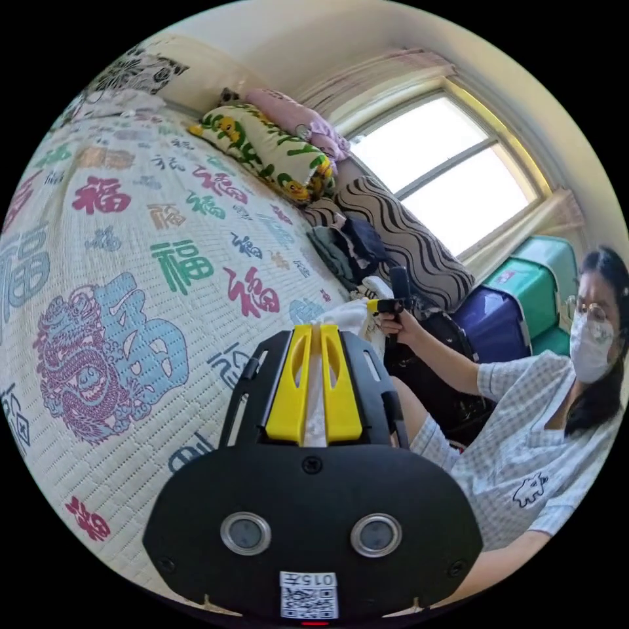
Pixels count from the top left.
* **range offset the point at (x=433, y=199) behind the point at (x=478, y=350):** 51.1 cm
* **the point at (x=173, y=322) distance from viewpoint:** 20.4 cm
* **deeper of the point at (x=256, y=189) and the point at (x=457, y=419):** The point at (x=457, y=419)
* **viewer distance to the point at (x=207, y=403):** 19.0 cm
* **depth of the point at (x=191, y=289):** 24.9 cm
